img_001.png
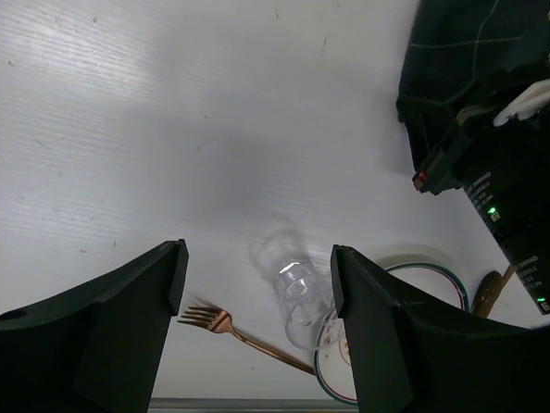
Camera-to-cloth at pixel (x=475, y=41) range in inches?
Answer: 12.5 inches
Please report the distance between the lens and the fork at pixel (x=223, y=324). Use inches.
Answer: 14.5 inches
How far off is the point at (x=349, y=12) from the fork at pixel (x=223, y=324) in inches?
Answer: 12.1 inches
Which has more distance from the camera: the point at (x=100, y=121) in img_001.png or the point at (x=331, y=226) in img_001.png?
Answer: The point at (x=331, y=226) in img_001.png
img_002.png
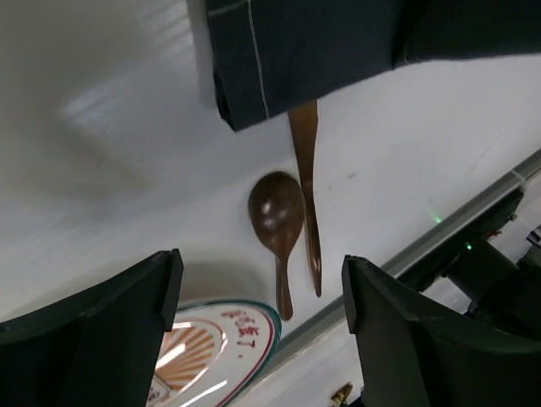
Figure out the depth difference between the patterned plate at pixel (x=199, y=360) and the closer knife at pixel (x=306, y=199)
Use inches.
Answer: 2.1 inches
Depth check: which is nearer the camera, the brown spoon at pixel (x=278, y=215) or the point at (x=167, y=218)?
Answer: The point at (x=167, y=218)
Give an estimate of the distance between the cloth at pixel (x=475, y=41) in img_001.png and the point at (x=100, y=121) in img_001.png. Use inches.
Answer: 12.6 inches
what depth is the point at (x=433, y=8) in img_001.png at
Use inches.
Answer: 12.2 inches
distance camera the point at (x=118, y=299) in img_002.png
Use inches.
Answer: 3.8 inches
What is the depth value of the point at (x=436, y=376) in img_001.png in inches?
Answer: 2.3 inches
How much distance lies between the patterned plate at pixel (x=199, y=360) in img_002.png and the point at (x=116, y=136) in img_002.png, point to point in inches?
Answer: 7.8 inches
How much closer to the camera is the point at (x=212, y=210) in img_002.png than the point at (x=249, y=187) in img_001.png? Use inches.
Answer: 5.5 inches
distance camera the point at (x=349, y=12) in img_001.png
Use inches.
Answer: 11.7 inches
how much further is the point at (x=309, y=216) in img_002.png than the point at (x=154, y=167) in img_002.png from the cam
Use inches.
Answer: 3.3 inches
